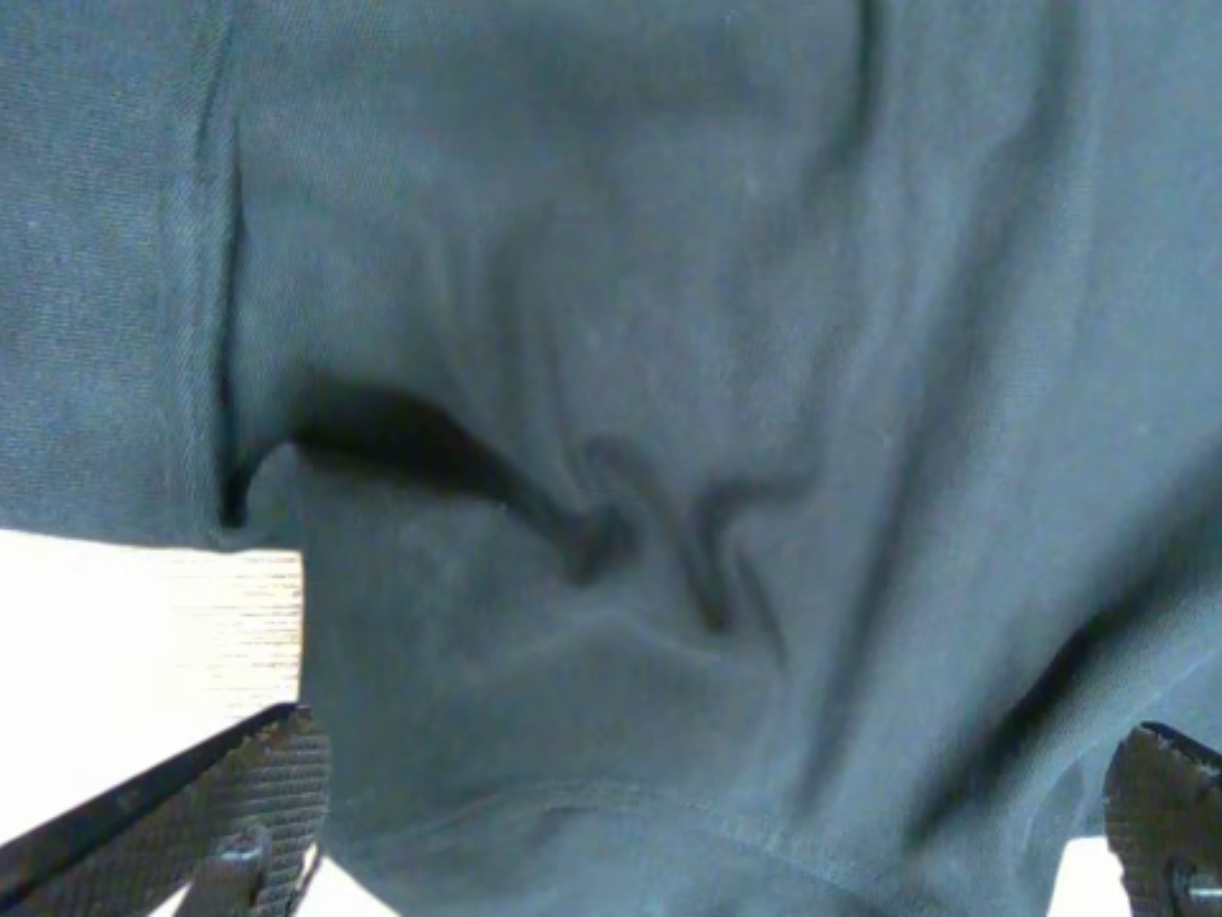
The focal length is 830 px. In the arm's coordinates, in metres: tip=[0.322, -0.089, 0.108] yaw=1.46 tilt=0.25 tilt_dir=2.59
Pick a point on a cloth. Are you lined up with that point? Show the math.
Cloth: at (854, 385)
Going straight down, the gripper lands at: (670, 488)
Offset right in the image ~ 0.045 m
Offset up in the image ~ 0.026 m
Image right, in the arm's axes = (cos(yaw), sin(yaw)) = (cos(1.46), sin(1.46)) = (0.111, 0.994)
Image up, in the arm's axes = (-sin(yaw), cos(yaw)) = (-0.994, 0.111)
Move = offset right * image right + offset up * image up = 0.045 * (0.111, 0.994) + 0.026 * (-0.994, 0.111) = (-0.021, 0.048) m
Target = tip + move = (0.322, -0.089) + (-0.021, 0.048) = (0.301, -0.041) m
Distance to move = sqrt((-0.021)**2 + 0.048**2) = 0.052 m
Lined up (within 0.02 m)? 0.052 >= 0.02, so no
